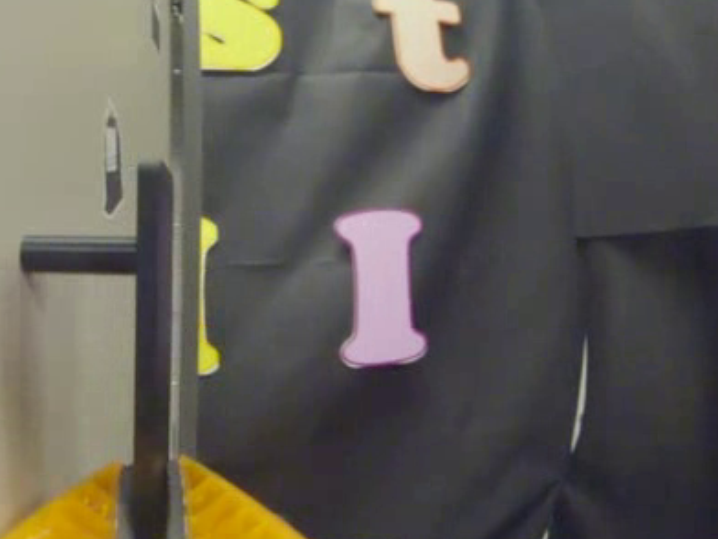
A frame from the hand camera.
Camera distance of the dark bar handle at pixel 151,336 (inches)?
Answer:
4.2 in.
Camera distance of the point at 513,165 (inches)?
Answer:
44.1 in.
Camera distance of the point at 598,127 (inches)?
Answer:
42.4 in.
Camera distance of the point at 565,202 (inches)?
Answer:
44.8 in.
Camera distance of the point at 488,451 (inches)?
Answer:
42.0 in.
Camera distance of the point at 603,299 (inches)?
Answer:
42.6 in.
